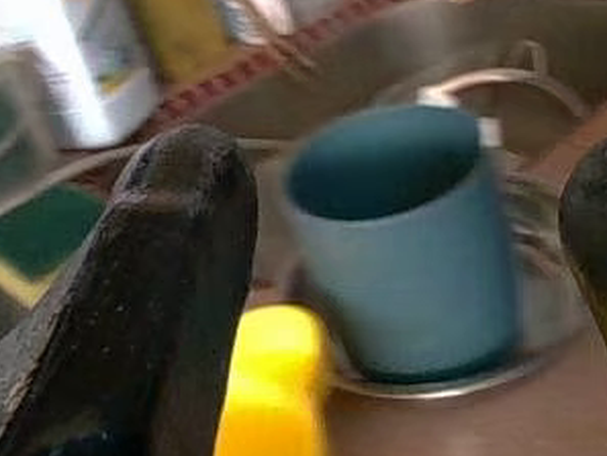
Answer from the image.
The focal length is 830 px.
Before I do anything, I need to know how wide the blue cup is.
The breadth of the blue cup is about 3.0 inches.
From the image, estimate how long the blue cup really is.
Taking its longest dimension, the blue cup measures about 4.3 inches.
